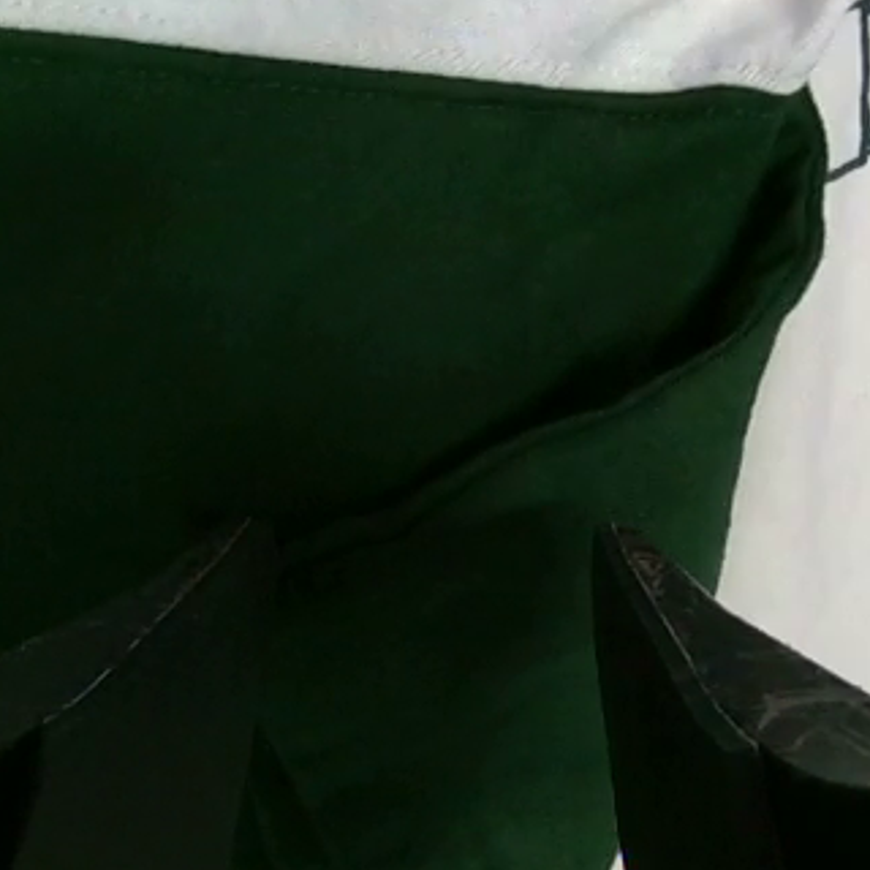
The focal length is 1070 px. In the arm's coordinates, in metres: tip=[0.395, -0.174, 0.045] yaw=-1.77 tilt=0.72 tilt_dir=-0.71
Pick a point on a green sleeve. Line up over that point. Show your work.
Green sleeve: at (161, 308)
Going straight down, the gripper lands at: (386, 507)
Offset right in the image ≈ -0.031 m
Offset up in the image ≈ 0.032 m
Image right, in the arm's axes = (cos(yaw), sin(yaw)) = (cos(-1.77), sin(-1.77)) = (-0.198, -0.980)
Image up, in the arm's axes = (-sin(yaw), cos(yaw)) = (0.980, -0.198)
Move = offset right × image right + offset up × image up = -0.031 × (-0.198, -0.980) + 0.032 × (0.980, -0.198) = (0.037, 0.024) m
Target = tip + move = (0.395, -0.174) + (0.037, 0.024) = (0.432, -0.150) m
Distance to move = √(0.037² + 0.024²) = 0.044 m
Lined up to begin with (within 0.02 m)? 0.044 ≥ 0.02, so no
